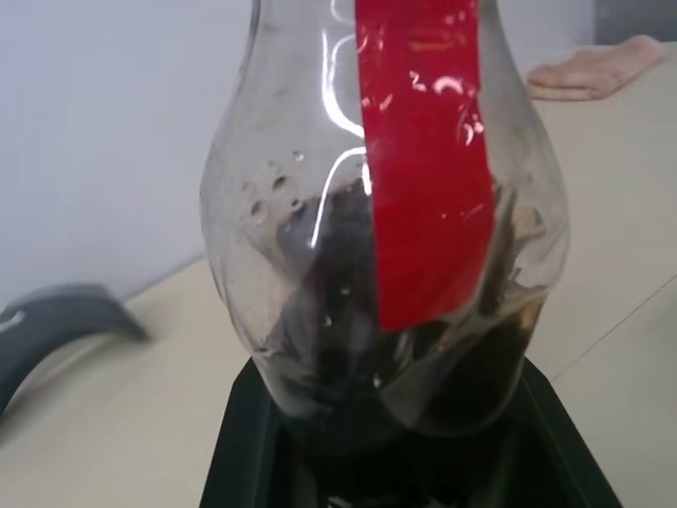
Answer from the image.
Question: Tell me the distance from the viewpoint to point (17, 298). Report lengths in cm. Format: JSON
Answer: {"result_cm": 41.8}

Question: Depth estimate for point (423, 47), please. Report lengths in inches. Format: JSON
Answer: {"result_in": 3.6}

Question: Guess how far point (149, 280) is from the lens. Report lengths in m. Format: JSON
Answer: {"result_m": 0.489}

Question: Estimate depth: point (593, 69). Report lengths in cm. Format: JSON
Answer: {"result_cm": 55.4}

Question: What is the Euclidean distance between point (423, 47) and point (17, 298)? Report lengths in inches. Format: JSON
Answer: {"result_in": 19.1}

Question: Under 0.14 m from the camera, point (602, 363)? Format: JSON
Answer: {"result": false}

